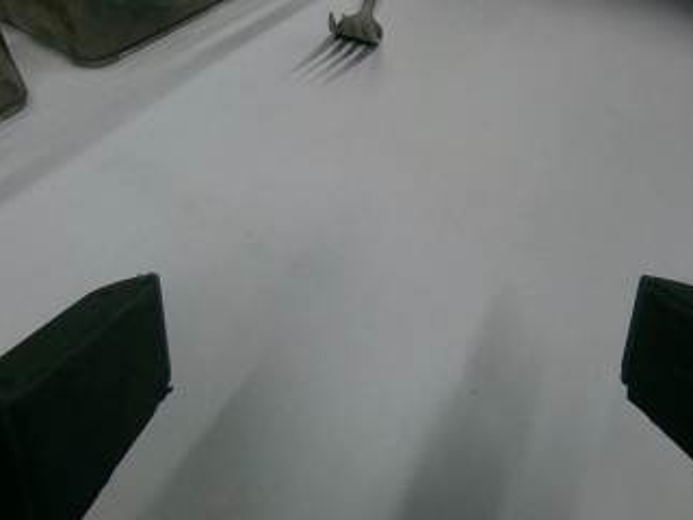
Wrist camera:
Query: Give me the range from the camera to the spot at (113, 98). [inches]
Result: approximately 7.1 inches
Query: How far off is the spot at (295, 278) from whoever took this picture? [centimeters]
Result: approximately 14.2 centimeters
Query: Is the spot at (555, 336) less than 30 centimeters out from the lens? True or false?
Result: true
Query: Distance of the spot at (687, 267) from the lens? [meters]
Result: approximately 0.168 meters
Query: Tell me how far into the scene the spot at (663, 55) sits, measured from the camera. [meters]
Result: approximately 0.269 meters
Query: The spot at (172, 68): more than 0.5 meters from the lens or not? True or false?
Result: false
